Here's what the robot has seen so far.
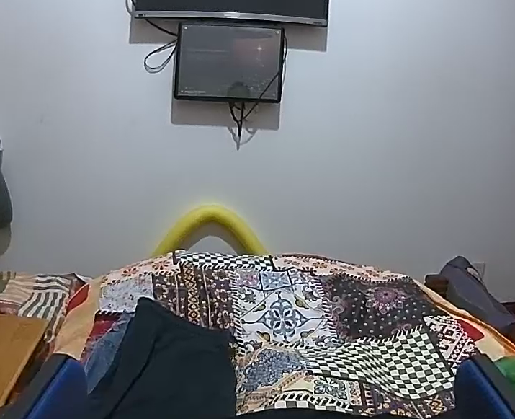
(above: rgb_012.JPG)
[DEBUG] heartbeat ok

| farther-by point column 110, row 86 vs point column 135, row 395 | 1.0 m |
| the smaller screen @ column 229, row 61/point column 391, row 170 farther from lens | point column 391, row 170 |
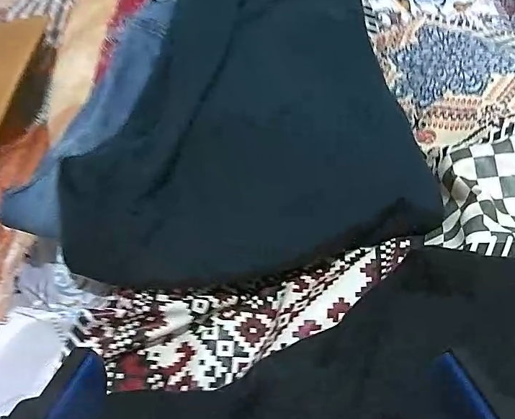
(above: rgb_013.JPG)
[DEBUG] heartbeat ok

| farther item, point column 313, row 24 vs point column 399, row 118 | point column 313, row 24 |
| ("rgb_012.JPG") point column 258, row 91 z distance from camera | 1.6 m |
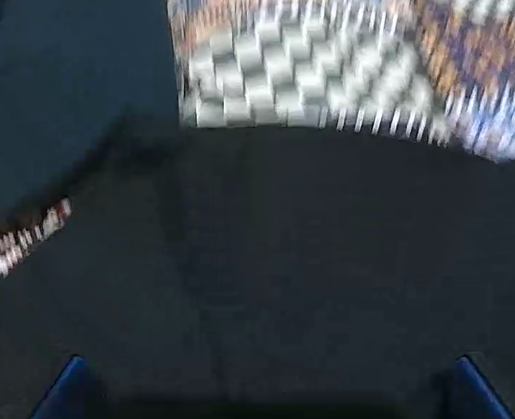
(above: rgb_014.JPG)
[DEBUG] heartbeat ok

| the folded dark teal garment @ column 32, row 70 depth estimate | 0.3 m |
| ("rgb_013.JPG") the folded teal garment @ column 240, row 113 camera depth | 0.3 m |
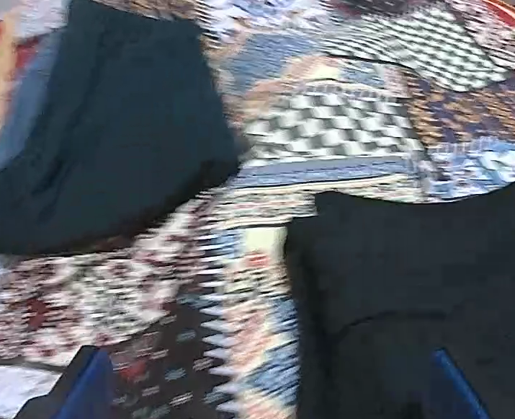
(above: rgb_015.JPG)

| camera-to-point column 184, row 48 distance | 0.5 m |
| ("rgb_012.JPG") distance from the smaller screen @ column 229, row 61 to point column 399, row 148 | 0.8 m |
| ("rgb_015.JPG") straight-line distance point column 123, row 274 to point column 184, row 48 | 0.3 m |
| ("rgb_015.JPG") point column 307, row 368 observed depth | 0.2 m |
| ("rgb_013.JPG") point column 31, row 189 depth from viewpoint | 0.3 m |
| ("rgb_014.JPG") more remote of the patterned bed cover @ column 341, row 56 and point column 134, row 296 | the patterned bed cover @ column 341, row 56 |
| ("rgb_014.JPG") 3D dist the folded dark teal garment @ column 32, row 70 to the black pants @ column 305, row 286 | 0.3 m |
